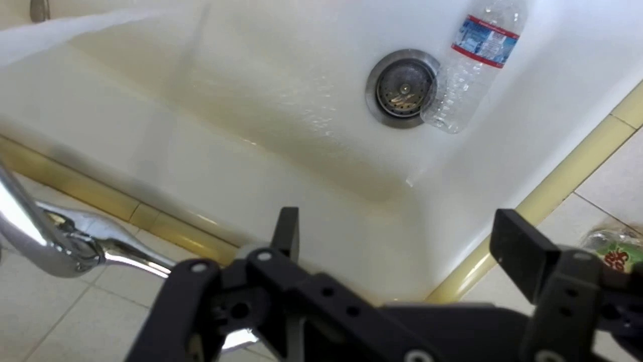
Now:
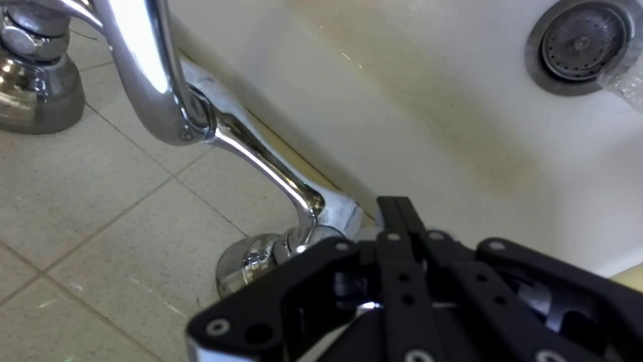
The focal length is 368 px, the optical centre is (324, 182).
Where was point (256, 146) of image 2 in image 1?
[142, 255]
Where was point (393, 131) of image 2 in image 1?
[284, 185]
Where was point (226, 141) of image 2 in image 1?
[115, 259]
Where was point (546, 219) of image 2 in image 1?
[419, 226]
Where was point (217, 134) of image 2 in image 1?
[107, 257]
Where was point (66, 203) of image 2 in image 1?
[0, 337]
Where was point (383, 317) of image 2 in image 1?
on the gripper
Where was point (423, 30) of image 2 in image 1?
[286, 101]
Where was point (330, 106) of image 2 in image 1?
[223, 181]
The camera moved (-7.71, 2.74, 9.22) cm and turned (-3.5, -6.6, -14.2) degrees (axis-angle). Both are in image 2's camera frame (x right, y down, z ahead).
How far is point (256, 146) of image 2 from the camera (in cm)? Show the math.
In image 1: (142, 255)
Lens distortion: small
With the camera's turn undone = (142, 255) rotated by (3.5, 6.6, 14.2) degrees = (184, 190)
Parallax in x = 184 - 256 = -72 px
Pixels from centre = 184 - 324 = -140 px
Depth = (focal length × move right - pixels from centre × move ahead) / parallax = (368 × (-7.71) - (-140) × 9.22) / (-72) = (-2837.28 - (-1290.8)) / (-72) = -1546.48 / (-72) = 21.5 cm
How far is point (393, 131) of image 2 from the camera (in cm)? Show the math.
In image 1: (284, 185)
Lens distortion: small
With the camera's turn undone = (284, 185) rotated by (3.5, 6.6, 14.2) degrees = (329, 158)
Parallax in x = 329 - 393 = -64 px
Pixels from centre = 329 - 324 = 5 px
Depth = (focal length × move right - pixels from centre × move ahead) / parallax = (368 × (-7.71) - 5 × 9.22) / (-64) = (-2837.28 - 46.1) / (-64) = -2883.38 / (-64) = 45.1 cm
